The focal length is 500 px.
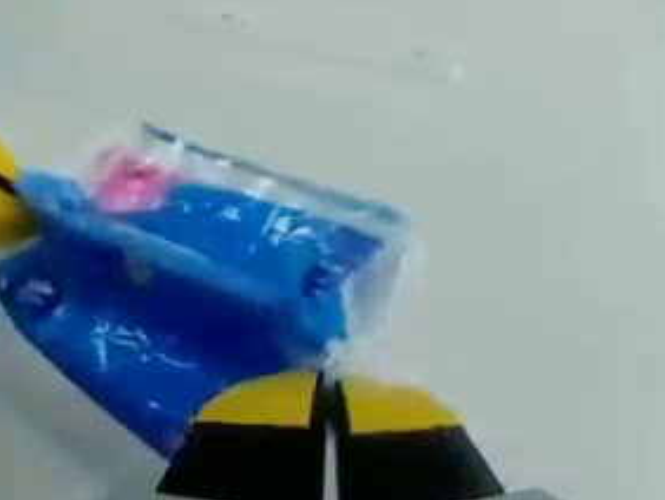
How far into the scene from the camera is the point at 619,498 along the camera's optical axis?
0.614 feet

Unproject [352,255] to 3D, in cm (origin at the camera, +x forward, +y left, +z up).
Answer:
(15.1, -0.6, -0.2)

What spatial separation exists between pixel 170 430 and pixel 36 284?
6.6 centimetres

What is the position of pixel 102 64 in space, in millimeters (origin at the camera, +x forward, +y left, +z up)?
(399, 211, 161)

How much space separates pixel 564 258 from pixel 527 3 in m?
0.41

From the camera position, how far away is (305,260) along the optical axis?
152 millimetres

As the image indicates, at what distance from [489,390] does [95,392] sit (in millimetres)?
173

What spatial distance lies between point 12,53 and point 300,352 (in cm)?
48.1

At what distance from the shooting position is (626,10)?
21.99 inches

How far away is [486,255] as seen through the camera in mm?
281

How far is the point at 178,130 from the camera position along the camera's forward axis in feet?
1.11

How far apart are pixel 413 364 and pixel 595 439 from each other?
100 millimetres

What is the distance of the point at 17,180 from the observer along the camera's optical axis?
0.15 meters

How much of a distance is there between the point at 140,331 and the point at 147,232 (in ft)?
0.11

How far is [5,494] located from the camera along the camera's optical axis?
0.17m

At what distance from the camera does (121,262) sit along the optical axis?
0.487ft

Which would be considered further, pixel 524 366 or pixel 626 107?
pixel 626 107

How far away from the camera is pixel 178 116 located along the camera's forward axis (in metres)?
0.35

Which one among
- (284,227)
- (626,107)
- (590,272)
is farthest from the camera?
(626,107)

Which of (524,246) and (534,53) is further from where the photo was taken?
(534,53)

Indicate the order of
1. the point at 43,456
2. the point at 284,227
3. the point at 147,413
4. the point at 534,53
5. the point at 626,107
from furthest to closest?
the point at 534,53 → the point at 626,107 → the point at 43,456 → the point at 284,227 → the point at 147,413

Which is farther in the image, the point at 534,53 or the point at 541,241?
the point at 534,53

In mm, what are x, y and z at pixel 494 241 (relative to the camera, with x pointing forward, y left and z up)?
(288, -96, 3)
